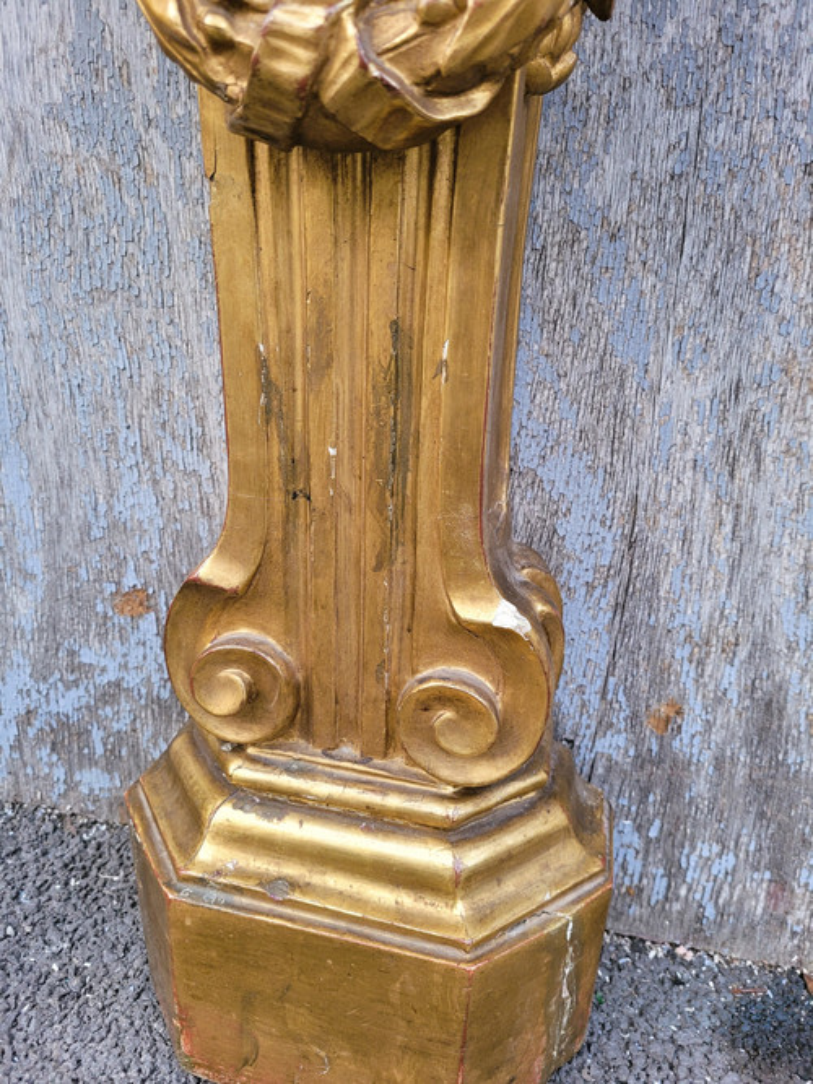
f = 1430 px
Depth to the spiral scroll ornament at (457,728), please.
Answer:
23.8 inches.
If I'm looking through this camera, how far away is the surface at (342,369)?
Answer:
22.6 inches.
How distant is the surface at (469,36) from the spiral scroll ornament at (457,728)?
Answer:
10.9 inches.
